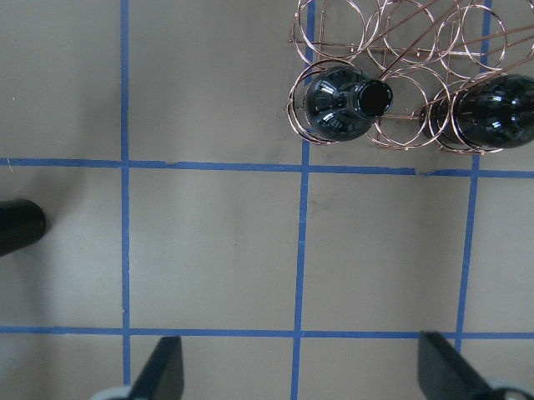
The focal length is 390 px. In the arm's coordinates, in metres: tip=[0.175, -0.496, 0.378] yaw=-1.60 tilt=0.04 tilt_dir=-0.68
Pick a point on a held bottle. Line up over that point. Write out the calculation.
Held bottle: at (17, 226)
Where the gripper would land: (272, 224)
Error right in the image ~ -0.312 m
Error up in the image ~ 0.012 m
Image right, in the arm's axes = (cos(yaw), sin(yaw)) = (cos(-1.60), sin(-1.60)) = (-0.029, -1.000)
Image up, in the arm's axes = (-sin(yaw), cos(yaw)) = (1.000, -0.029)
Move = error right * image right + error up * image up = -0.312 * (-0.029, -1.000) + 0.012 * (1.000, -0.029) = (0.021, 0.312) m
Target = tip + move = (0.175, -0.496) + (0.021, 0.312) = (0.196, -0.184) m
Length of the move = sqrt(0.021**2 + 0.312**2) = 0.313 m
Lined up before moving (within 0.02 m)? 0.313 >= 0.02, so no
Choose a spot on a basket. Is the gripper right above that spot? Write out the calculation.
Basket: at (400, 91)
Where the gripper would land: (272, 224)
Error right in the image ~ 0.173 m
Error up in the image ~ 0.179 m
Image right, in the arm's axes = (cos(yaw), sin(yaw)) = (cos(-1.60), sin(-1.60)) = (-0.029, -1.000)
Image up, in the arm's axes = (-sin(yaw), cos(yaw)) = (1.000, -0.029)
Move = error right * image right + error up * image up = 0.173 * (-0.029, -1.000) + 0.179 * (1.000, -0.029) = (0.174, -0.178) m
Target = tip + move = (0.175, -0.496) + (0.174, -0.178) = (0.349, -0.674) m
Length of the move = sqrt(0.174**2 + (-0.178)**2) = 0.249 m
Lined up (within 0.02 m)? 0.249 >= 0.02, so no
